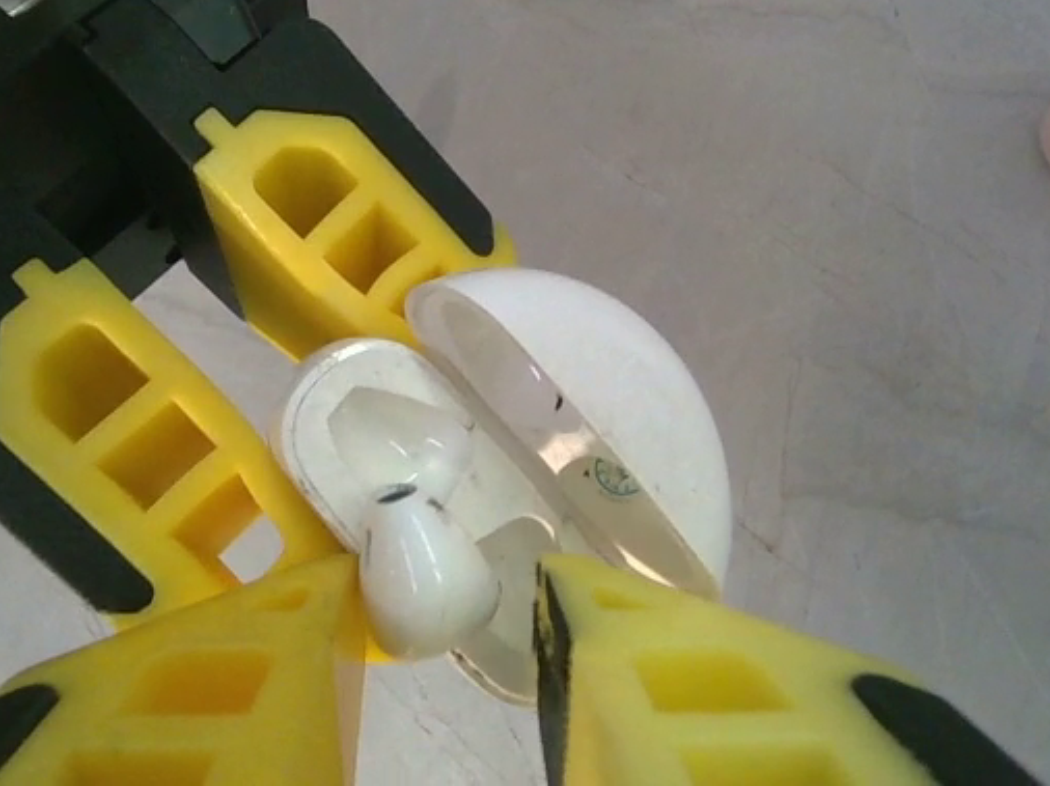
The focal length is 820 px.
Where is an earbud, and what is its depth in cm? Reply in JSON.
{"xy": [430, 587], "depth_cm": 8.2}
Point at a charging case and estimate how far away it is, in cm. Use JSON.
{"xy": [596, 448], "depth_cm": 8.6}
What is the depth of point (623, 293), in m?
0.27
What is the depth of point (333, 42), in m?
0.10
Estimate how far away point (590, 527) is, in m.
0.09
